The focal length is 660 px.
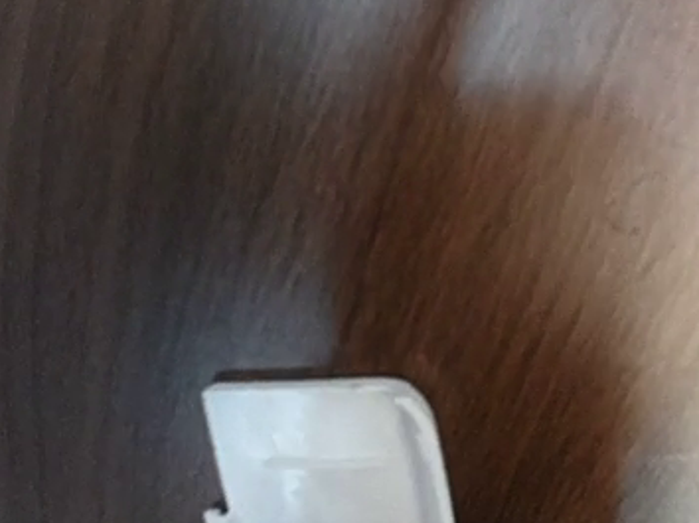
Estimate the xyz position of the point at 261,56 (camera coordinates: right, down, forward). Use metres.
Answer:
(-0.012, -0.027, 0.086)

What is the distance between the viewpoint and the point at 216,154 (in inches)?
3.57

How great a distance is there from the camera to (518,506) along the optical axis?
93mm

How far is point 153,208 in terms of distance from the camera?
9.4 centimetres

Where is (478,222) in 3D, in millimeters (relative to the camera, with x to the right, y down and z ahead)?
(17, -5, 85)

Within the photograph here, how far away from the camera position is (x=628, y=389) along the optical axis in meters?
0.09

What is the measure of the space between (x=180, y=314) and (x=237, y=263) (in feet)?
0.04

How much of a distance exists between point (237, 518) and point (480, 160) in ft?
0.22

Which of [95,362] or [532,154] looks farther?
[95,362]

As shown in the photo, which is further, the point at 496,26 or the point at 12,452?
the point at 12,452

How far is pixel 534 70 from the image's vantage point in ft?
0.26

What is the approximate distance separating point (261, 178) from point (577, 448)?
59 millimetres

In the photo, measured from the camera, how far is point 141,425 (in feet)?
0.34

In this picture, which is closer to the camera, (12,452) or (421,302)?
(421,302)

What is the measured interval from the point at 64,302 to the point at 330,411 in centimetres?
4.6

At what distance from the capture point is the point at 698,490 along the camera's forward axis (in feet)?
0.28

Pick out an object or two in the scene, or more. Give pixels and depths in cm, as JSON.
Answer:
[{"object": "small white square plastic cover", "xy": [328, 496], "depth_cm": 9.7}]

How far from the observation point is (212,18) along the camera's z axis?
0.285 ft
